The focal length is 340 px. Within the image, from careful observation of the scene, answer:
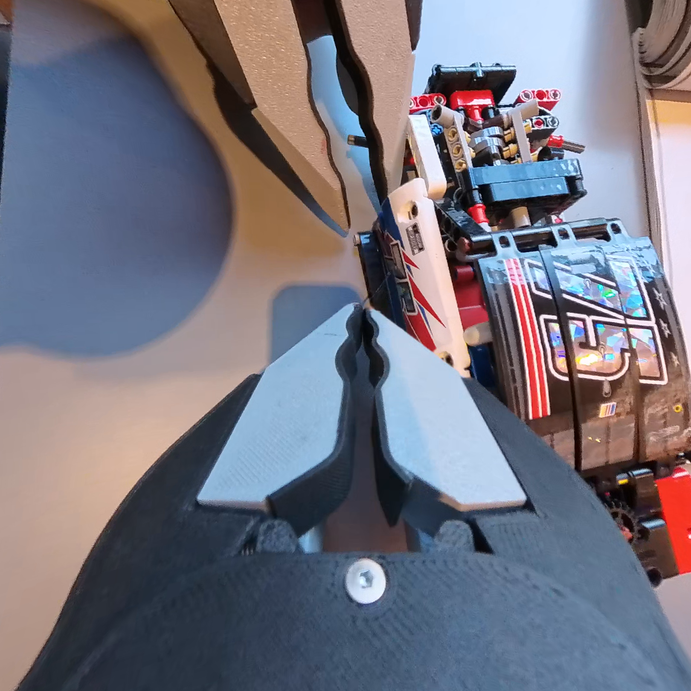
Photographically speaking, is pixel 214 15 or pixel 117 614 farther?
pixel 214 15

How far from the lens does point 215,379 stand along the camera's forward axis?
17.5 cm

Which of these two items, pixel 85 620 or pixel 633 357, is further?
pixel 633 357

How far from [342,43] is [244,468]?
0.15m

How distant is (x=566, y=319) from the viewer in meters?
0.12

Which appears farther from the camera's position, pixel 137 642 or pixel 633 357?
pixel 633 357

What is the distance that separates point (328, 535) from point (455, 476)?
4.85 inches

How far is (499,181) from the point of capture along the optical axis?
0.14 m

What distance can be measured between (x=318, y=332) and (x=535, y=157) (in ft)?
0.46

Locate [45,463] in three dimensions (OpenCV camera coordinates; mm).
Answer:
(-137, 54, 165)

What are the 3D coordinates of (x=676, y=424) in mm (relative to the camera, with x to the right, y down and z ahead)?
(123, 29, 121)

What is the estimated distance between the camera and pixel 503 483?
66 millimetres

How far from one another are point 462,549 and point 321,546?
0.428ft

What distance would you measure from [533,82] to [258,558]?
280mm

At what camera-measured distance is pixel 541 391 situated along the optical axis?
0.370 ft

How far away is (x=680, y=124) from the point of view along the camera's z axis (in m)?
0.20

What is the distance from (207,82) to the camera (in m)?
0.19

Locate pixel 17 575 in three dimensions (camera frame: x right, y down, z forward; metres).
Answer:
(-0.143, 0.101, 0.159)

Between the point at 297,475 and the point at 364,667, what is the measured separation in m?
0.03

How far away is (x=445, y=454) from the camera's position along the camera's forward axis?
0.07 metres

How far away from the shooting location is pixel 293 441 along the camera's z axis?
0.08m
